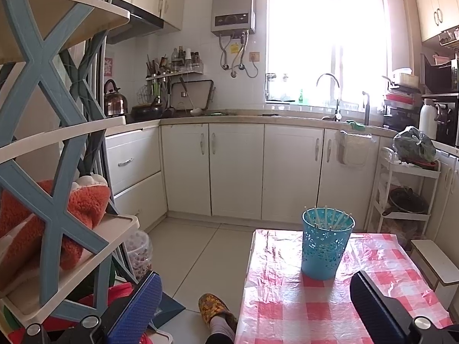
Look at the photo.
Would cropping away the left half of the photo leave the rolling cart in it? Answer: yes
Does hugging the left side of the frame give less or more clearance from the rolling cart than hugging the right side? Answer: more
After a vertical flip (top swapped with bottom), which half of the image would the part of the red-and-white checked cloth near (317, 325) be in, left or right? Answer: right
